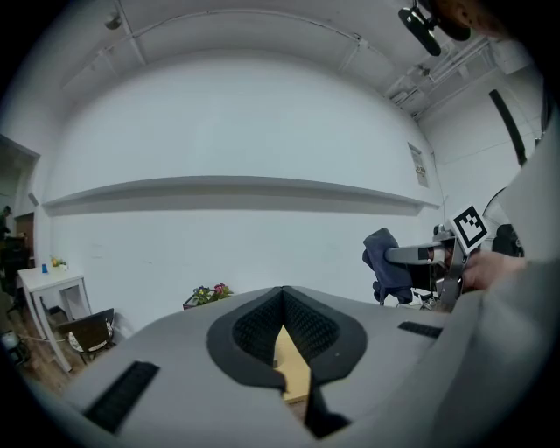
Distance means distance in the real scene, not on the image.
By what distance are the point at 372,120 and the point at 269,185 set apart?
126.2 cm

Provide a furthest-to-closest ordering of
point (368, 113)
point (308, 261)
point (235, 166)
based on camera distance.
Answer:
point (368, 113), point (308, 261), point (235, 166)

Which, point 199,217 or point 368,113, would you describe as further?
point 368,113

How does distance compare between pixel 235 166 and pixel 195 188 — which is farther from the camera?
pixel 195 188

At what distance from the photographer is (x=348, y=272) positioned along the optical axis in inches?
36.75

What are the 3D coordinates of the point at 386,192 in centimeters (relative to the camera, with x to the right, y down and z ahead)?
(84.8, -25.3, 88.0)

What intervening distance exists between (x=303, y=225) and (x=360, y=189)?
505mm

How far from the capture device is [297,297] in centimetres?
9.0

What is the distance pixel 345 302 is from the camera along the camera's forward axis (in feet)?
0.26

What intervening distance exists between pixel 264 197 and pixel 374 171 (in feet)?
2.87

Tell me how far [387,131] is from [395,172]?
0.51 meters

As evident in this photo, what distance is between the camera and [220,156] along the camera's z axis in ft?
2.11

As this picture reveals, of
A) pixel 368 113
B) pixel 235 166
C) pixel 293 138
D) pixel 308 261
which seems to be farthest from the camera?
pixel 368 113

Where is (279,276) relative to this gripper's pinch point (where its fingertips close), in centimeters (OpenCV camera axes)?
(-1.4, 28.8, 71.3)

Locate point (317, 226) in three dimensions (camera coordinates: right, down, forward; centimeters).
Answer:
(25.5, 1.9, 90.2)

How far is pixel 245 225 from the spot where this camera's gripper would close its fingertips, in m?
0.73

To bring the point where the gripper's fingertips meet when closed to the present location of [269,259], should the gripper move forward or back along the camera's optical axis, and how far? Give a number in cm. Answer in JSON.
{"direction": "forward", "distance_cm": 70.9}

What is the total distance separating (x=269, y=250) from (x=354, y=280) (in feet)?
2.42

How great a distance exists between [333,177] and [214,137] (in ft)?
2.48

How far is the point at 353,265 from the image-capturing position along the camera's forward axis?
37.28 inches

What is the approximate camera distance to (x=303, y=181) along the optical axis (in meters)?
0.76

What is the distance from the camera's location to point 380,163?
89.8cm

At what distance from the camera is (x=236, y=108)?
67.8 centimetres

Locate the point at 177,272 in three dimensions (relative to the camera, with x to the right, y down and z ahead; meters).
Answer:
(-0.659, 0.314, 0.689)

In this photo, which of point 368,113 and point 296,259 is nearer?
point 296,259

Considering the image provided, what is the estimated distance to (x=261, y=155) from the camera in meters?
0.69

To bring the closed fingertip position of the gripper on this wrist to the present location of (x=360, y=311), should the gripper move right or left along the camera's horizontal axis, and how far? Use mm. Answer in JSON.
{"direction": "right", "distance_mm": 41}
